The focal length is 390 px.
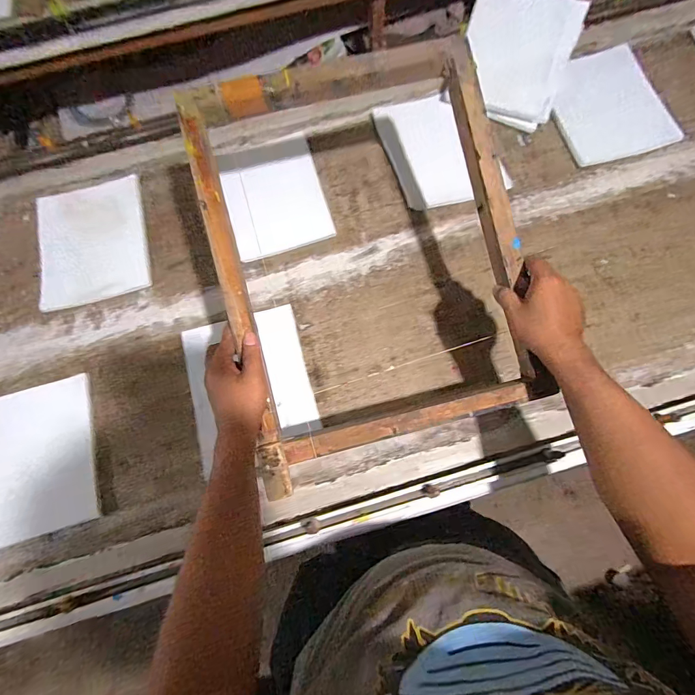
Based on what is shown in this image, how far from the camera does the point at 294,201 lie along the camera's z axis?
2.607 feet

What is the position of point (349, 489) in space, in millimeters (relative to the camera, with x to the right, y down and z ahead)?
(4, 236, 638)

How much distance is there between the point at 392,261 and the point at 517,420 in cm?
36.9

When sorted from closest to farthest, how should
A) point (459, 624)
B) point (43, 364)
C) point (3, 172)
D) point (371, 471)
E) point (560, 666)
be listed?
point (560, 666)
point (459, 624)
point (371, 471)
point (43, 364)
point (3, 172)

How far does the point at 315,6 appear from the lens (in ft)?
3.630

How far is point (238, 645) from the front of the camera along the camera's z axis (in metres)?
0.339

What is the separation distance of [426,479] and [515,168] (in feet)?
2.105

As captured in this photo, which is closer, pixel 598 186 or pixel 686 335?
pixel 686 335

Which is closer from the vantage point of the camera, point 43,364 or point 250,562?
point 250,562

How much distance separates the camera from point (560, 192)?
2.517 ft

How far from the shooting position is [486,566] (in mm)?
410

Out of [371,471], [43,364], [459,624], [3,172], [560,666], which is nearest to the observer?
[560,666]

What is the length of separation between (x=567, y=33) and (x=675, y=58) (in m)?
0.280

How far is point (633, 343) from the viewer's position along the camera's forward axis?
0.679 meters

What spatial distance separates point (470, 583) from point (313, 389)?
390mm

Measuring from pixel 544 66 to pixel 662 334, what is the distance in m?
0.580

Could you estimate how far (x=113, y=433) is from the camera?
669 mm

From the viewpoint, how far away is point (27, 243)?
767mm

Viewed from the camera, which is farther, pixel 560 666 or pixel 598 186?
pixel 598 186

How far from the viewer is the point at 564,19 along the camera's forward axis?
2.491 ft

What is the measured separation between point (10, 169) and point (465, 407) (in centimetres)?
161.7

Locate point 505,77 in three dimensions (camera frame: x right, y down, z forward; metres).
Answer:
(0.326, -0.557, 0.795)

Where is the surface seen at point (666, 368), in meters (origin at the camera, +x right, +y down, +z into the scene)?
(0.546, 0.035, 0.660)
